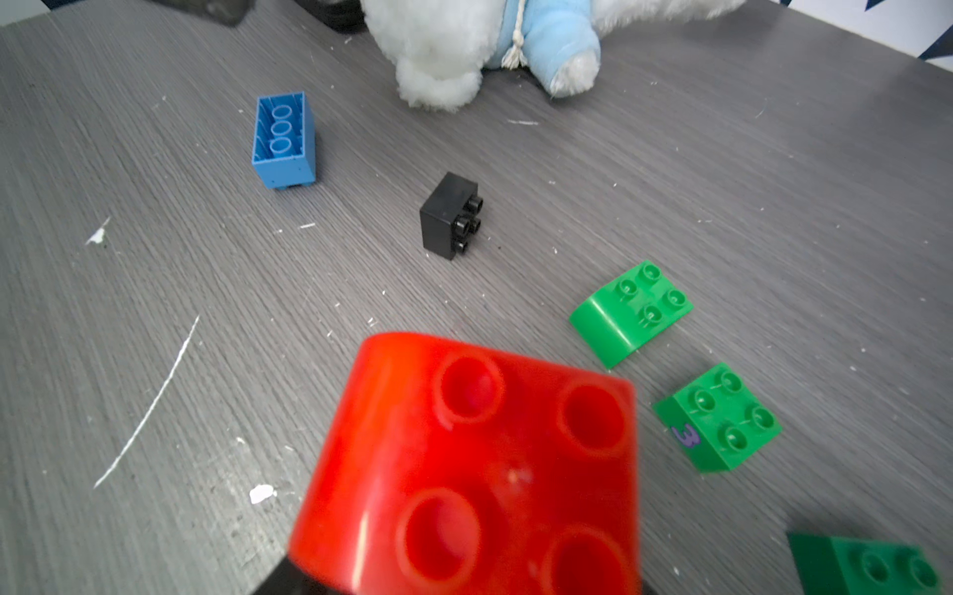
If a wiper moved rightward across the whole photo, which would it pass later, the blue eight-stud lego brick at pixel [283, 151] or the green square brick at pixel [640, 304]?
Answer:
the green square brick
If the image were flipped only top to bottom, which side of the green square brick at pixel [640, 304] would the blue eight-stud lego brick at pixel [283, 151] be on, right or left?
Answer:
left
